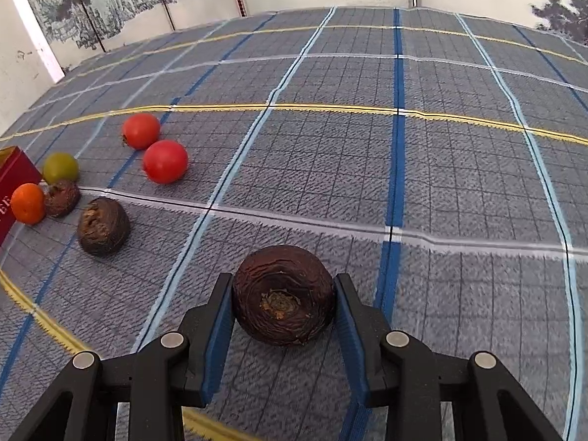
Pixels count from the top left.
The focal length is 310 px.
Question: Sweeping your gaze from the left side of the picture, which of the dark brown wrinkled fruit seen at <284, 290> or the dark wrinkled round fruit seen at <61, 197> would you notice earlier? Format: JSON
Answer: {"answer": "the dark wrinkled round fruit"}

Question: Suppose I rotate this shot 90° counterclockwise to make it portrait. Will the dark brown wrinkled fruit seen at <284, 290> sit higher or lower in the frame than the orange seen at <28, 210>? Format: JSON
Answer: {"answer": "higher"}

Question: Compared with the dark brown wrinkled fruit seen at <284, 290>, does the dark wrinkled round fruit seen at <61, 197> need the focus ring turned more toward infinity? Format: JSON
Answer: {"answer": "yes"}

Question: Should a rope on the orange seen at <28, 210> be pulled rightwards to centre it in the frame? Format: JSON
Answer: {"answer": "yes"}

